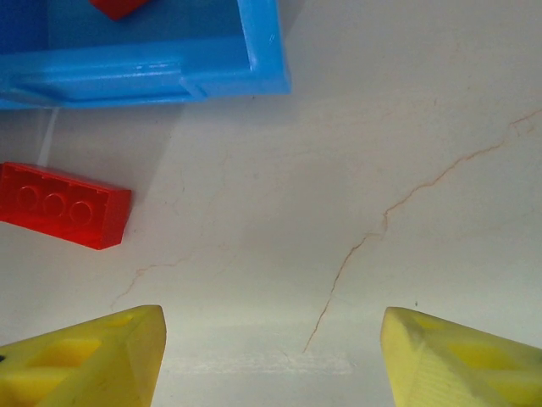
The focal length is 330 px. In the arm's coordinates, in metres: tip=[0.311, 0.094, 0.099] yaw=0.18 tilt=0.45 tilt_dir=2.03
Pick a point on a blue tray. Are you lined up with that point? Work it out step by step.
Blue tray: at (175, 51)
Where the gripper would land: (294, 260)
Gap right in the image ≈ -0.042 m
Gap up in the image ≈ 0.089 m
Image right, in the arm's axes = (cos(yaw), sin(yaw)) = (cos(0.18), sin(0.18)) = (0.984, 0.179)
Image up, in the arm's axes = (-sin(yaw), cos(yaw)) = (-0.179, 0.984)
Move = gap right × image right + gap up × image up = -0.042 × (0.984, 0.179) + 0.089 × (-0.179, 0.984) = (-0.057, 0.080) m
Goal = tip + move = (0.311, 0.094) + (-0.057, 0.080) = (0.254, 0.174) m
Length of the move = √((-0.057)² + 0.080²) = 0.098 m
Lined up (within 0.02 m)? 0.098 ≥ 0.02, so no
